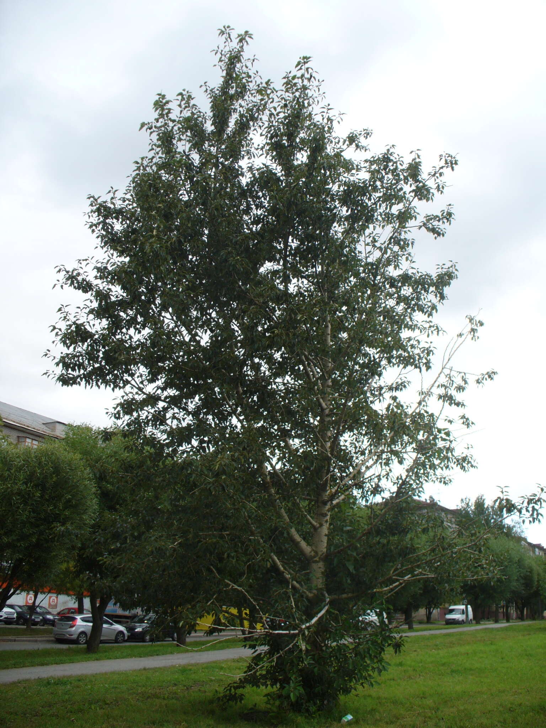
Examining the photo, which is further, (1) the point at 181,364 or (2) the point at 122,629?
(2) the point at 122,629

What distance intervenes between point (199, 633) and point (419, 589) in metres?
20.6

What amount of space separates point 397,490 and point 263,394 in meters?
2.65

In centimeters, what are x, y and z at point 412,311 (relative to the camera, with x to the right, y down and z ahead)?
(251, -94, 1032)

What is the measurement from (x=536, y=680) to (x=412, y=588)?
14.9 m

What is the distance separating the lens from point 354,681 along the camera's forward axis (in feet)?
28.3

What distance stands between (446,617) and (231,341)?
49.2 m

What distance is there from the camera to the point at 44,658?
63.7 ft

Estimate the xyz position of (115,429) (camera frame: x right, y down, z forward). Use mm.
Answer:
(-2554, 1068, 9281)

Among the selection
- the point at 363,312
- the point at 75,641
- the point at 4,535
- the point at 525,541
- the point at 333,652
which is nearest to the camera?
the point at 333,652

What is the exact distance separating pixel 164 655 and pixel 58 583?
21.6 feet

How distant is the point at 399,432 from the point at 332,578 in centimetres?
256

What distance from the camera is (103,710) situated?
370 inches

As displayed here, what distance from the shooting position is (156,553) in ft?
26.9

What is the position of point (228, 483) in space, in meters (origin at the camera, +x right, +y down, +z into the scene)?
(-0.59, 1.57, 7.53)

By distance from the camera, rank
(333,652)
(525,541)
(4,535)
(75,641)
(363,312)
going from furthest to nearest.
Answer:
(525,541) > (75,641) > (4,535) > (363,312) > (333,652)

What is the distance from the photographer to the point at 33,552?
16609mm

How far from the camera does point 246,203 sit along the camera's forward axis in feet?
32.8

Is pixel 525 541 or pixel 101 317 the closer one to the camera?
pixel 101 317

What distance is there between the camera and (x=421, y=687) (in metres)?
11.7

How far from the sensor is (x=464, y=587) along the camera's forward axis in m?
39.2

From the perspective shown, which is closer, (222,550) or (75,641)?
(222,550)

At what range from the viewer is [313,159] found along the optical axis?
32.4ft
